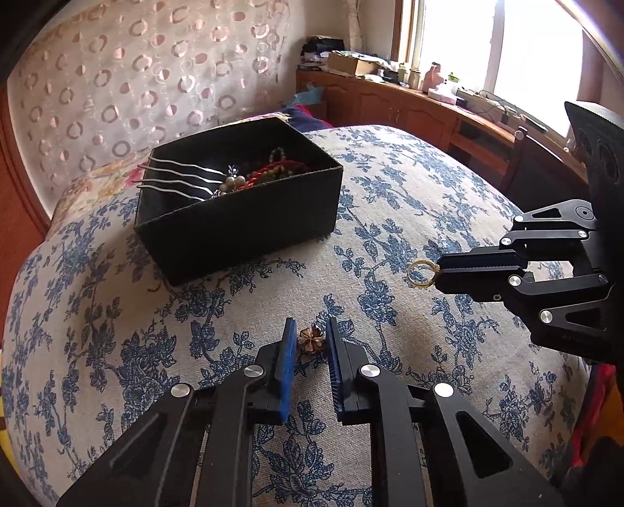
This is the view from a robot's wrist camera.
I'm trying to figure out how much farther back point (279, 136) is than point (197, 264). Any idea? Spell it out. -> sixty-eight millimetres
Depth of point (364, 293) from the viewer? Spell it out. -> one hundred forty-nine millimetres
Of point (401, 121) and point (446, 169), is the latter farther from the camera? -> nope
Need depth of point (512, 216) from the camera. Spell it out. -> two hundred twenty-seven millimetres
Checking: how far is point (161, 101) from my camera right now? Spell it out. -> one thousand two hundred twenty-five millimetres
